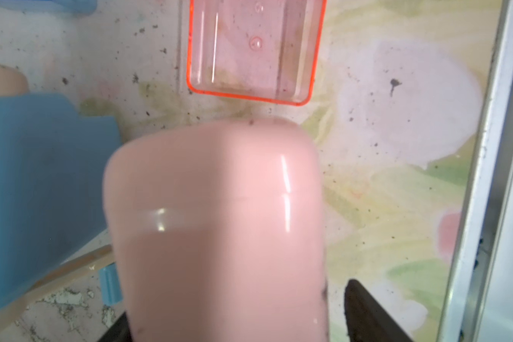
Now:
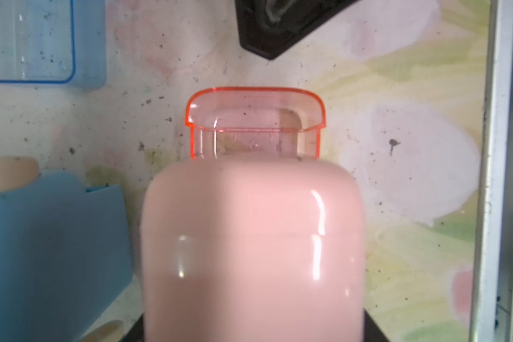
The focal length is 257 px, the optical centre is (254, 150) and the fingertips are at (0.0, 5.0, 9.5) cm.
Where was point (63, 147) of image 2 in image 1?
[55, 77]
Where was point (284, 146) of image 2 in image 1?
[282, 83]
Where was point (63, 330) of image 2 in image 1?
[61, 241]
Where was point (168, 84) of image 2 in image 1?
[162, 12]
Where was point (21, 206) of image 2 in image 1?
[10, 115]
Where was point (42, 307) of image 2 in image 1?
[39, 214]
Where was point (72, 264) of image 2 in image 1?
[67, 181]
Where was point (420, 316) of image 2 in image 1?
[404, 253]
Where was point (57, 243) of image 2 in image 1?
[50, 157]
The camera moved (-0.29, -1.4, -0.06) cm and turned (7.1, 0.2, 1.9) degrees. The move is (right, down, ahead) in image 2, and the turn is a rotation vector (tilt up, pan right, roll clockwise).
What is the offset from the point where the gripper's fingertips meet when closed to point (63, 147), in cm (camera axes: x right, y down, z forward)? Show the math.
In image 1: (55, 77)
Lens distortion: small, but non-square pixels can throw off triangulation
Depth ≈ 13.7 cm
Right of the camera = (x − centre x) × depth ÷ focal length = (63 − 254) × 13.7 ÷ 257 = -10.2 cm
Down from the camera = (y − centre y) × depth ÷ focal length = (147 − 150) × 13.7 ÷ 257 = -0.2 cm
From the fingertips = (right, down, depth) − fingertips = (-10.2, -0.2, 13.7) − (0.0, 5.0, 9.5) = (-10.2, -5.2, 4.2) cm
Between the fingers? no
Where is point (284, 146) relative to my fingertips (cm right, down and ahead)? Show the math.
In image 1: (282, 83)
Lens distortion: small, but non-square pixels can throw off triangulation
Depth ≈ 13.3 cm
Right of the camera = (x − centre x) × depth ÷ focal length = (284 − 254) × 13.3 ÷ 257 = 1.6 cm
Down from the camera = (y − centre y) × depth ÷ focal length = (146 − 150) × 13.3 ÷ 257 = -0.2 cm
From the fingertips = (right, down, depth) − fingertips = (1.6, -0.2, 13.3) − (0.0, 5.0, 9.5) = (1.6, -5.2, 3.8) cm
Between the fingers? no
